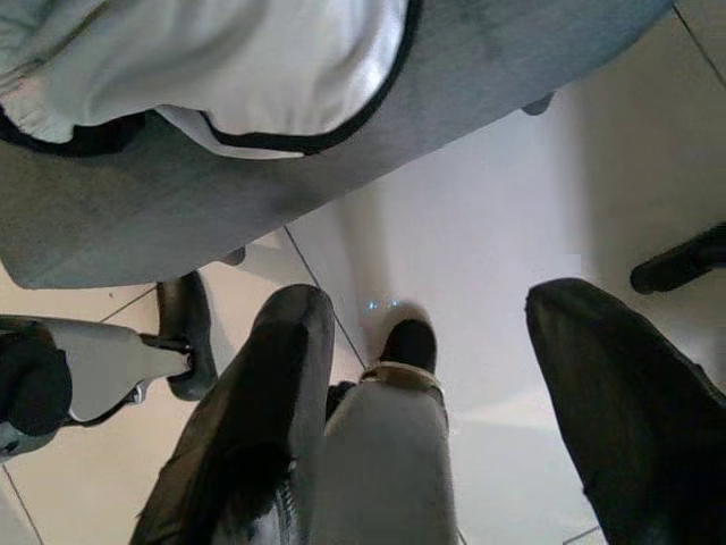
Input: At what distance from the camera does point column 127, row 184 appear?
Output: approximately 10.5in
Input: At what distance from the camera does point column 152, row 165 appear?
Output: approximately 10.3in
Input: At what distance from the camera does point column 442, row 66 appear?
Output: approximately 9.2in
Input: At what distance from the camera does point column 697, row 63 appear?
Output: approximately 22.0in
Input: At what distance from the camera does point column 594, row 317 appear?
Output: approximately 3.1in
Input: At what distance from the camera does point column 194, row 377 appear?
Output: approximately 25.9in
